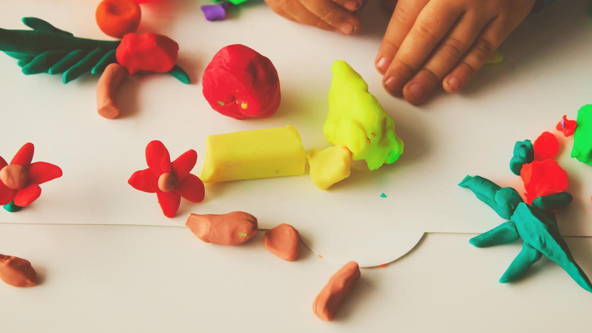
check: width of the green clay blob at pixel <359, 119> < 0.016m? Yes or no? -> No
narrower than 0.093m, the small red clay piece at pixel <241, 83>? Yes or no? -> Yes
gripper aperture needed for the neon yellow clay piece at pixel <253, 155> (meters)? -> Approximately 0.027m
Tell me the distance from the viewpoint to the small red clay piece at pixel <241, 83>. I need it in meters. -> Approximately 0.517m
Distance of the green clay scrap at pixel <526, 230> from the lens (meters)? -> Approximately 0.499m
